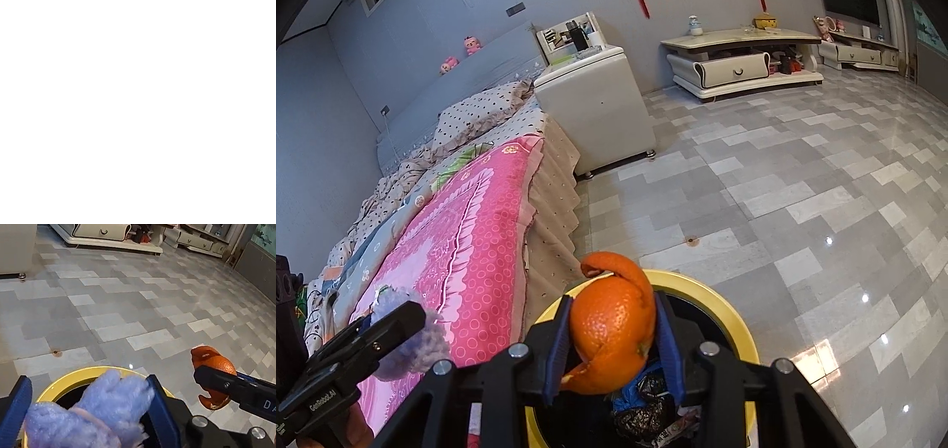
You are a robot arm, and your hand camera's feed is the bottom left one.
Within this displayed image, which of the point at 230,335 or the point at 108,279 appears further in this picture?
the point at 230,335

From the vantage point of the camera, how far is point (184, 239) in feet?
10.81

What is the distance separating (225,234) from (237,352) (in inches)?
154.92

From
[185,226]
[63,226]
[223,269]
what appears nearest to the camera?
[63,226]

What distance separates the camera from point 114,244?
79.44 inches

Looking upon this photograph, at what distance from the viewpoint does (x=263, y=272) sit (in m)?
3.92

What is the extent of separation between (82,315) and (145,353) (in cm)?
40.6

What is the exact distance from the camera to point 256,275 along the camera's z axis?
407.5 centimetres

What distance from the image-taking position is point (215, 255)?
13.904 feet

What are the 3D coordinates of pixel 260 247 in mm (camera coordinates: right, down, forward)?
(2893, -1887, 4055)

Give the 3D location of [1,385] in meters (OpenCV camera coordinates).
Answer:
(-0.501, 0.198, 0.679)

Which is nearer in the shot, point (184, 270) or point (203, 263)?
point (184, 270)

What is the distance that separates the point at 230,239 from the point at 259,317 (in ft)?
8.38

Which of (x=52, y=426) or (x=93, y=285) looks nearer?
(x=52, y=426)

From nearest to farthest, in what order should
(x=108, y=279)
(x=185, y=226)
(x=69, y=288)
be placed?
(x=69, y=288) < (x=108, y=279) < (x=185, y=226)

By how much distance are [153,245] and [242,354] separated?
1.63 metres

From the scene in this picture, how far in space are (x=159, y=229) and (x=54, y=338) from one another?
2.08 meters

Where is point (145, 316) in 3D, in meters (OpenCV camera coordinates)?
(0.049, -0.127, 1.433)

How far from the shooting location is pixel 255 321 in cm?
242.6

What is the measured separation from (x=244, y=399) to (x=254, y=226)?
5419mm

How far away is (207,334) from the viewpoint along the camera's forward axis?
1624mm

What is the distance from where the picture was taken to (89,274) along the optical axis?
1.55 meters

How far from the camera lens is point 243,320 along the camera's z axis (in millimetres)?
2250
